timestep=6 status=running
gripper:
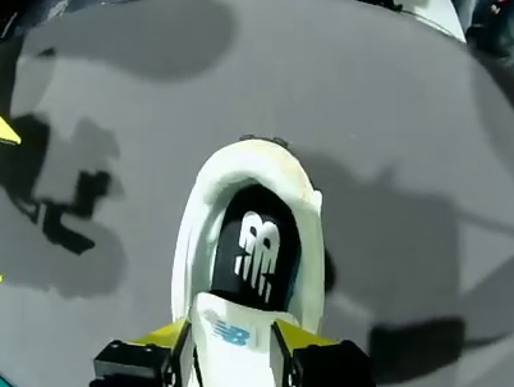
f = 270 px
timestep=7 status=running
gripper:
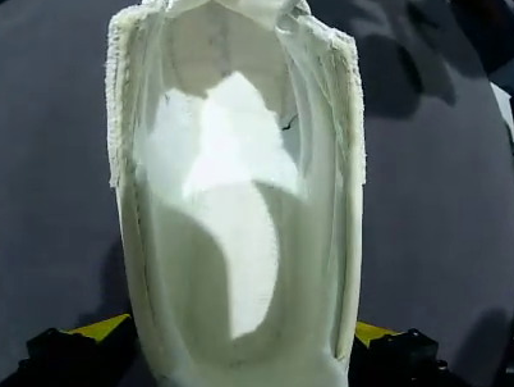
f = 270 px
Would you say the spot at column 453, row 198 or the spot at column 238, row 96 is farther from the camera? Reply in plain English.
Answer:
Seen from the camera, of the spot at column 453, row 198 and the spot at column 238, row 96 the further one is the spot at column 453, row 198.
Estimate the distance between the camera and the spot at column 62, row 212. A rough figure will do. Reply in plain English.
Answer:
Along the camera's viewing axis, the spot at column 62, row 212 is 15 centimetres out.
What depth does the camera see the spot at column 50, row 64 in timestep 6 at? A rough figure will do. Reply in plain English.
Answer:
The range from the camera to the spot at column 50, row 64 in timestep 6 is 26 centimetres.
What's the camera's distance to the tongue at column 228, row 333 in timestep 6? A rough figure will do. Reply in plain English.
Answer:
Seen from the camera, the tongue at column 228, row 333 in timestep 6 lies at a depth of 13 centimetres.
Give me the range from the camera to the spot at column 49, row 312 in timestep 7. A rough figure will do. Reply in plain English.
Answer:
The camera sees the spot at column 49, row 312 in timestep 7 at a depth of 13 centimetres.
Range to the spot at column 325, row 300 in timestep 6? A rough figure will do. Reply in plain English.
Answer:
The camera is separated from the spot at column 325, row 300 in timestep 6 by 21 centimetres.
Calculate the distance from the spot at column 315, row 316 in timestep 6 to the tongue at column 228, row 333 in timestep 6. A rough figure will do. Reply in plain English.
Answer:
Taking depth into account, the spot at column 315, row 316 in timestep 6 and the tongue at column 228, row 333 in timestep 6 are 5 centimetres apart.
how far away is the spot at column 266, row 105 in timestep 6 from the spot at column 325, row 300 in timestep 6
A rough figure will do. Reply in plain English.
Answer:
A string stretched from the spot at column 325, row 300 in timestep 6 to the spot at column 266, row 105 in timestep 6 would measure 18 centimetres.
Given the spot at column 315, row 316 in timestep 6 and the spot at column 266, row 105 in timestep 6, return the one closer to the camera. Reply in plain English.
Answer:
Between the spot at column 315, row 316 in timestep 6 and the spot at column 266, row 105 in timestep 6, the one closer to the camera is the spot at column 315, row 316 in timestep 6.
